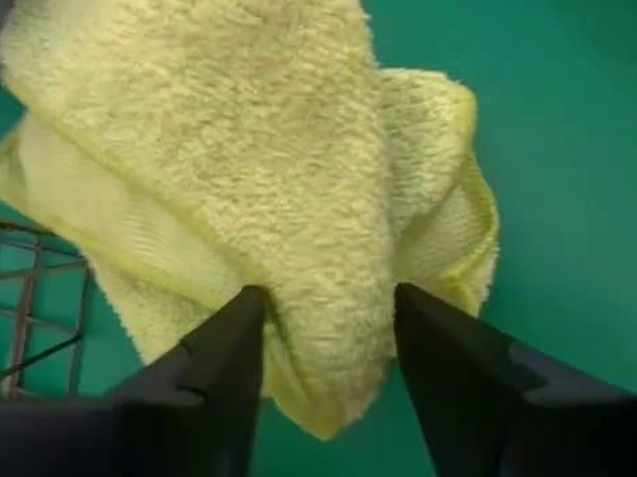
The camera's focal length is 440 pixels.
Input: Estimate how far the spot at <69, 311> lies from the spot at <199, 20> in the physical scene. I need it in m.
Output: ~0.121 metres
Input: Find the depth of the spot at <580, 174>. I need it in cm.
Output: 12.9 centimetres, roughly.
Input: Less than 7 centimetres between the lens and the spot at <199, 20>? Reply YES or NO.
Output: NO
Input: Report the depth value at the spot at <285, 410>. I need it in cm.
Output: Estimated at 11.4 centimetres.
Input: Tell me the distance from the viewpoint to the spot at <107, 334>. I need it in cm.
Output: Roughly 15.7 centimetres.
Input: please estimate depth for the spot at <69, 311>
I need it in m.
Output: Estimated at 0.160 metres.
